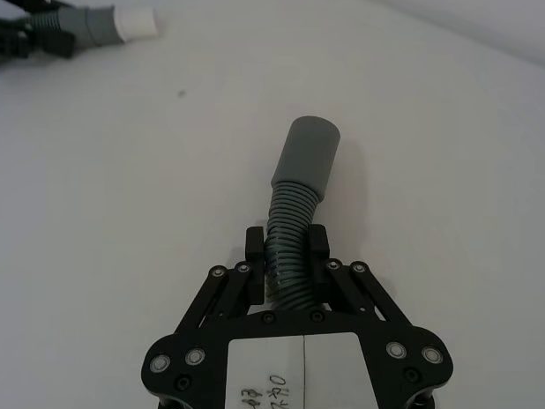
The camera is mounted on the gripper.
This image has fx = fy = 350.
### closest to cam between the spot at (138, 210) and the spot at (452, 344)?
The spot at (452, 344).

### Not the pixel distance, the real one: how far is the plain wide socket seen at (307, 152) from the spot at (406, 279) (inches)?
Approximately 3.1 inches.

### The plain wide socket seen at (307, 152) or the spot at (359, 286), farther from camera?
The plain wide socket seen at (307, 152).

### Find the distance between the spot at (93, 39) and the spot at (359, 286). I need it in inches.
Approximately 9.4 inches.

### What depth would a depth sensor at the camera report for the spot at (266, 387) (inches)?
Approximately 3.9 inches.

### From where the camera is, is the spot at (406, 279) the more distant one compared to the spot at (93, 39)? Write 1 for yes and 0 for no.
0

